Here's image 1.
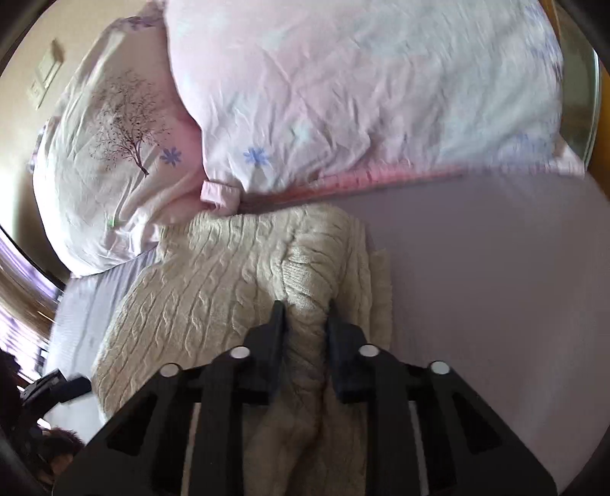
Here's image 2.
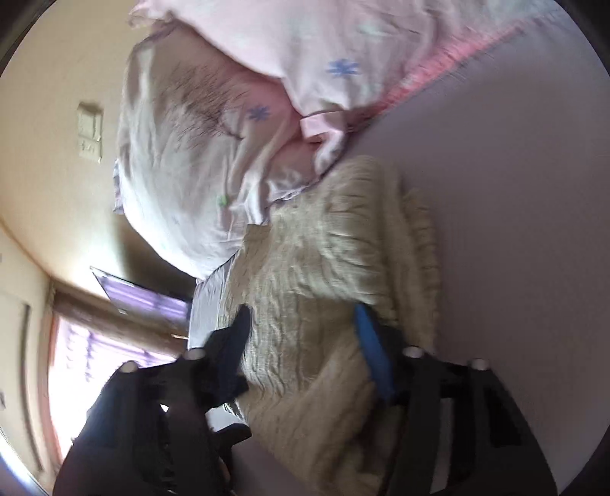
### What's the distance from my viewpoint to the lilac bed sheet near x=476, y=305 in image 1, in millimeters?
Close to 131 mm.

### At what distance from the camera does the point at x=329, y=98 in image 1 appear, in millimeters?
Roughly 147 mm.

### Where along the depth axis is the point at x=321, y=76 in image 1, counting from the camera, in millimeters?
Close to 133 mm.

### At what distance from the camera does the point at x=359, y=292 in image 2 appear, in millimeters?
Approximately 114 mm.

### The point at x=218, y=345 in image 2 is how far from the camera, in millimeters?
The camera is 84 mm from the point at x=218, y=345 in image 2.

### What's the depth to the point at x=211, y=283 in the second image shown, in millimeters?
The depth is 575 mm.

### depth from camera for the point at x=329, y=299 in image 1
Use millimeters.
117 mm or so.

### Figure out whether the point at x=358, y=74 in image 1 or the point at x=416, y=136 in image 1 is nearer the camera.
The point at x=358, y=74 in image 1, I think.

